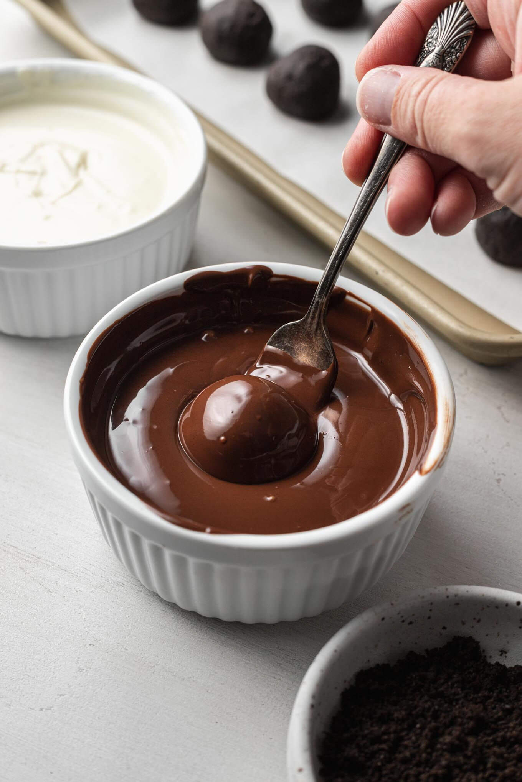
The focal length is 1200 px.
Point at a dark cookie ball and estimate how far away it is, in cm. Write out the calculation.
Pixel: (305, 83)
Opposite edges: (271, 101), (338, 65)
Apparent size = √((338 - 271)² + (101 - 65)²) = 76 px
Physical size ≈ 2.8 cm
Depth = focal length · physical size / apparent size = 1200 · 2.8 / 76 = 44.2 cm
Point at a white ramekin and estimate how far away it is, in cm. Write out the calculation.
Pixel: (261, 557)
Opposite edges: (102, 526), (433, 489)
Apparent size = √((433 - 102)² + (526 - 489)²) = 333 px
Physical size ≈ 7.8 cm
Depth = focal length · physical size / apparent size = 1200 · 7.8 / 333 = 28.1 cm
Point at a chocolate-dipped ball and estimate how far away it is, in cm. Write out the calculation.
Pixel: (247, 431)
Opposite edges: (180, 421), (316, 442)
Apparent size = √((316 - 180)² + (442 - 421)²) = 138 px
Physical size ≈ 3.4 cm
Depth = focal length · physical size / apparent size = 1200 · 3.4 / 138 = 29.6 cm
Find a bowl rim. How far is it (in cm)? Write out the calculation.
Pixel: (267, 540)
Opposite edges: (66, 427), (451, 431)
Apparent size = √((451 - 66)² + (431 - 427)²) = 385 px
Physical size ≈ 9.0 cm
Depth = focal length · physical size / apparent size = 1200 · 9.0 / 385 = 28.1 cm
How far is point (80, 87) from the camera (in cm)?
41.1
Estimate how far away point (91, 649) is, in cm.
30.2
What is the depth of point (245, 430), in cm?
29.0
